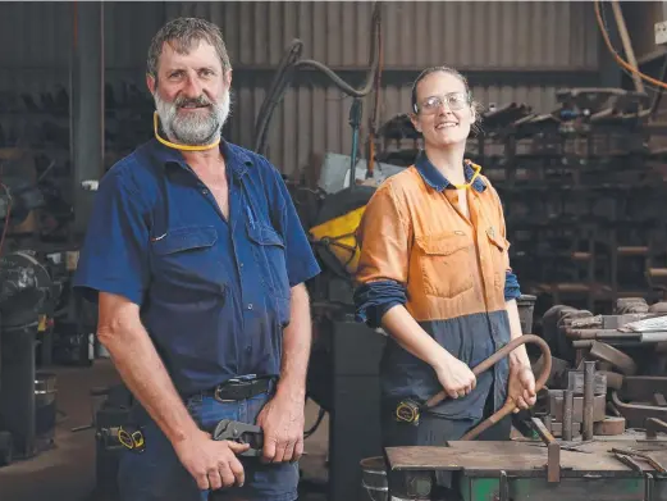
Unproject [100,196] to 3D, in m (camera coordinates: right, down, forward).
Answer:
(-0.41, -0.10, 1.84)

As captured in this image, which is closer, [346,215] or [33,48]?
[346,215]

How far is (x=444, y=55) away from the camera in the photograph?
31.7 ft

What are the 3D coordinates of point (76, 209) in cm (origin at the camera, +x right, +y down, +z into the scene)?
(-141, -22, 569)

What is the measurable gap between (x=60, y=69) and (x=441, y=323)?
25.7ft

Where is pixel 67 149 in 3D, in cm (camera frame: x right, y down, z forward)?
(-229, -87, 892)

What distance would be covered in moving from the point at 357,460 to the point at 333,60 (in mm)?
6510

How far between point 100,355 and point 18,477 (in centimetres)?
311

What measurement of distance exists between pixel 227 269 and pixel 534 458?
0.75 metres

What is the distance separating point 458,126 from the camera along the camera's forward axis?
2.42m

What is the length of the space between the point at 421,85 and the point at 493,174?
578 centimetres

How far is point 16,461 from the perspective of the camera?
4.61m

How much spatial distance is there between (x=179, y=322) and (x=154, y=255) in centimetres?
12

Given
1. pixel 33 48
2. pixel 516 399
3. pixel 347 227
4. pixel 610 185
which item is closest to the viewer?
pixel 516 399

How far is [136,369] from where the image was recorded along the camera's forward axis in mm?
1761

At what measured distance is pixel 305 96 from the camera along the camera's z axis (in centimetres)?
962

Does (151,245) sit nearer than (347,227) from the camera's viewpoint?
Yes

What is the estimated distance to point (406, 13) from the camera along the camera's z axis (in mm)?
9661

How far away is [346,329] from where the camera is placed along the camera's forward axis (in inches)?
142

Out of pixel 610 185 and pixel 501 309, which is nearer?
pixel 501 309

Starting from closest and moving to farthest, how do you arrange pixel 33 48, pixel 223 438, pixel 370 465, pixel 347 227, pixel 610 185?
1. pixel 223 438
2. pixel 370 465
3. pixel 347 227
4. pixel 610 185
5. pixel 33 48

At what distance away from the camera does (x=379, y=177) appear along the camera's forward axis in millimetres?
6070

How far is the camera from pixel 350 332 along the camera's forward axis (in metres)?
3.60
